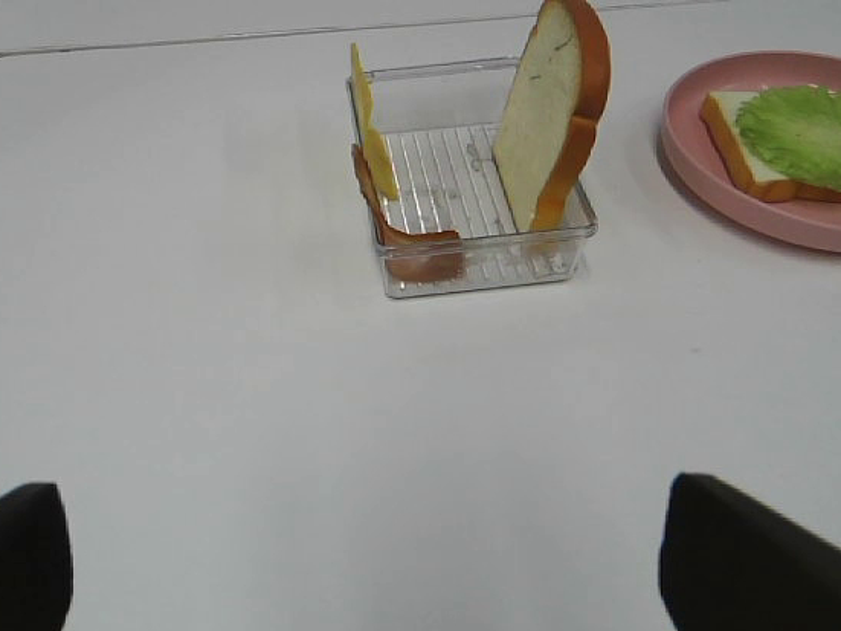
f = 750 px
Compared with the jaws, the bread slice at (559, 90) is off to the right.
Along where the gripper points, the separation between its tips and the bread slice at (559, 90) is 36.4 cm.
